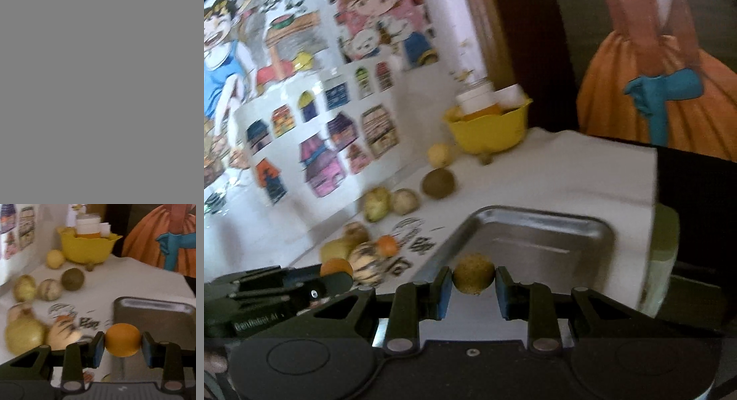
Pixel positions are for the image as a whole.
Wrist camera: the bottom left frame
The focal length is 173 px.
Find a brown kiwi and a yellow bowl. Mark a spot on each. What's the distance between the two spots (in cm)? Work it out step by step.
Brown kiwi: at (72, 279), depth ≈ 37.3 cm
Yellow bowl: at (87, 248), depth ≈ 48.7 cm
Gap in the image plane ≈ 10.3 cm
Depth gap = 48.7 - 37.3 = 11.4 cm
Straight-line distance = √(gap in the image plane² + depth gap²) = √(10.3² + 11.4²) = 15.4 cm
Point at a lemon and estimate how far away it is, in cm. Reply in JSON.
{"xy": [54, 258], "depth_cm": 45.6}
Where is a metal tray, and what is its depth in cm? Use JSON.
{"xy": [158, 316], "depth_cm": 36.6}
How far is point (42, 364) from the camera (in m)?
0.072
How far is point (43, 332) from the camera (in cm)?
21.0
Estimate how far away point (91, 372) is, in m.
0.215
